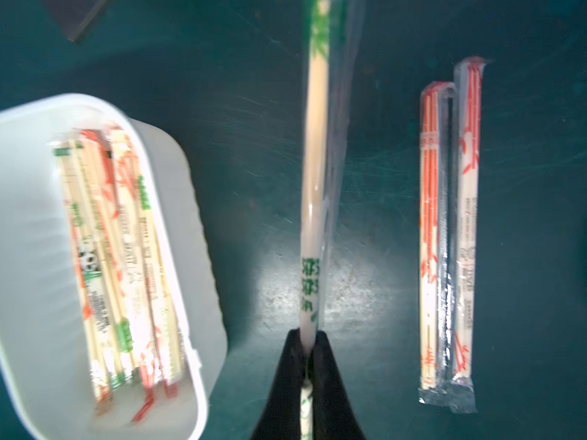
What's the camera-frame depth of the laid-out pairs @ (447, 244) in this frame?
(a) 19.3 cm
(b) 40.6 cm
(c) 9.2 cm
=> a
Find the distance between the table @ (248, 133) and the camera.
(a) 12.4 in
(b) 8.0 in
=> b
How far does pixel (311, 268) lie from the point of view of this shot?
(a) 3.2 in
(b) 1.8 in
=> a
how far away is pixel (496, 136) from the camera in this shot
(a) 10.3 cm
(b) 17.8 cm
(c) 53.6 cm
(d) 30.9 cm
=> b
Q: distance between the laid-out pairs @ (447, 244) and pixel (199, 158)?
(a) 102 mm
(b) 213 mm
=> b
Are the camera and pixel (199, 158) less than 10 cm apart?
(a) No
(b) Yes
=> a
